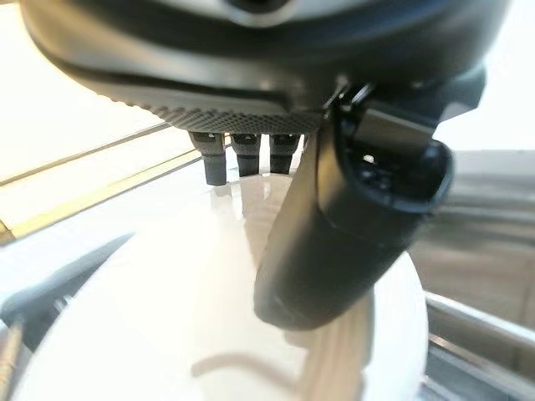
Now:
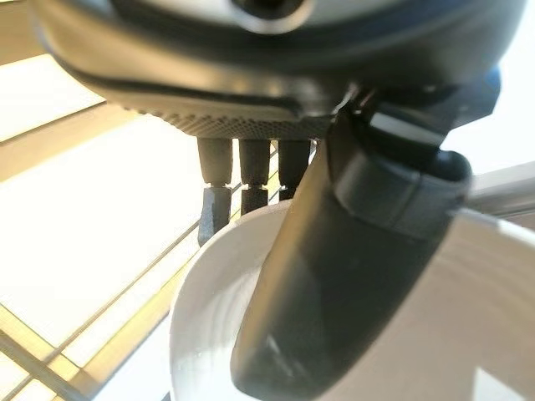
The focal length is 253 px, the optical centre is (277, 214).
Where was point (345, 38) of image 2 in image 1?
on the gripper
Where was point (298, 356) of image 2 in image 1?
moved
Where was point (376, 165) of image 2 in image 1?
on the gripper
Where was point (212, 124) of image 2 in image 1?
on the gripper
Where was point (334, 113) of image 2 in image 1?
on the gripper
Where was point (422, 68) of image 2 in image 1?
on the gripper
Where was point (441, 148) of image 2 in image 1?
on the gripper
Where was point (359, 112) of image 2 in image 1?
on the gripper
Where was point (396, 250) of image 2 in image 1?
on the gripper
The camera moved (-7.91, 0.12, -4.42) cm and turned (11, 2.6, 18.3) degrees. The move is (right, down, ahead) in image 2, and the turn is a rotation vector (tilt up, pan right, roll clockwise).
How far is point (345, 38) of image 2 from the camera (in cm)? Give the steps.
Same point in image 1: it moves with the camera, so can't triangulate
Depth by eye ≈ 4.4 cm
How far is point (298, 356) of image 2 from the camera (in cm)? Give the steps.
Same point in image 1: it moved, so can't triangulate
Depth by eye ≈ 8.3 cm
